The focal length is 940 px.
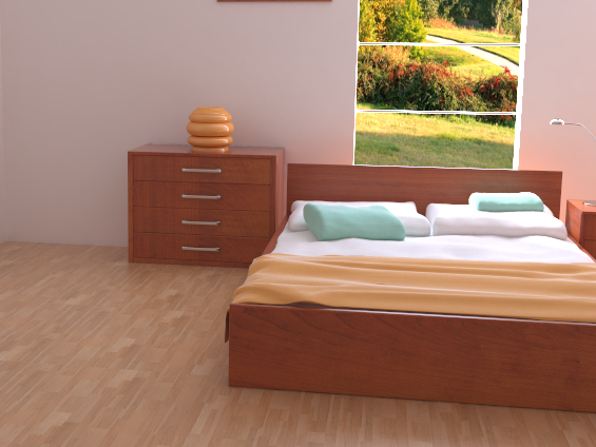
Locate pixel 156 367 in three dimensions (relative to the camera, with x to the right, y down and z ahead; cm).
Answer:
(-52, 53, 344)

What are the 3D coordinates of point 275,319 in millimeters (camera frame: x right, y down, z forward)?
(-78, 330, 3220)

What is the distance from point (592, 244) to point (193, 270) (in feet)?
6.53

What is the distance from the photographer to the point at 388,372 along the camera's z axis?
3218 millimetres

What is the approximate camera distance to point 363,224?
4326mm

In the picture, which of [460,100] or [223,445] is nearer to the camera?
[223,445]

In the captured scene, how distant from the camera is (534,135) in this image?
5223 millimetres

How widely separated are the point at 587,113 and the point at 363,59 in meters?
2.41

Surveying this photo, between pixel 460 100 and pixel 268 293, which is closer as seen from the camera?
pixel 268 293

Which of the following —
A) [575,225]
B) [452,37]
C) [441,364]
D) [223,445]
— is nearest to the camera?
[223,445]

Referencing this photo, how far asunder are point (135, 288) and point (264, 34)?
1.66 metres

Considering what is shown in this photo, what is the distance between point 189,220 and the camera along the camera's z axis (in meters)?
5.06

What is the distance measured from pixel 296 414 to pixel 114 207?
2.77 m

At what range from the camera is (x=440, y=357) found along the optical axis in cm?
319

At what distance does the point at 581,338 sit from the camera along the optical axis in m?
3.14

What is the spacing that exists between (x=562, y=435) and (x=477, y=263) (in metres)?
0.93

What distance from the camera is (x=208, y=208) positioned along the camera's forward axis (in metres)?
5.04

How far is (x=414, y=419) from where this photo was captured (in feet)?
10.0

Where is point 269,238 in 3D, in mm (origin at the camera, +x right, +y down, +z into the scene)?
(-155, 82, 5032)

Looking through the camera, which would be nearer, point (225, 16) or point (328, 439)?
point (328, 439)

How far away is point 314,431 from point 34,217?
3.18m

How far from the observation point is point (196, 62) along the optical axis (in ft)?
17.4

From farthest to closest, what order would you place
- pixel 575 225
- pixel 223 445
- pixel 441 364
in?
pixel 575 225, pixel 441 364, pixel 223 445
